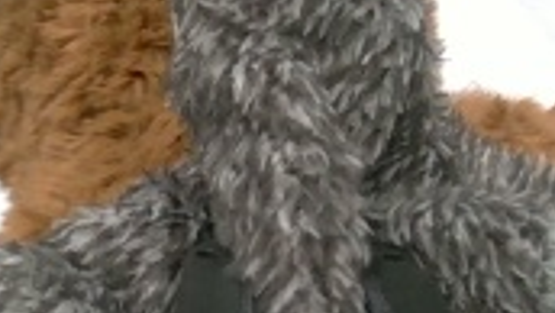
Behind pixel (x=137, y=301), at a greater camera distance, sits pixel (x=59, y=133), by fifty-seven millimetres.
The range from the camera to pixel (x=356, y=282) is eighty-eight millimetres.
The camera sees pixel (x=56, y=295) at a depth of ninety millimetres.
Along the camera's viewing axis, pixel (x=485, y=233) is one hundred one millimetres out.
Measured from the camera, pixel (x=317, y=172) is ninety-three millimetres away.
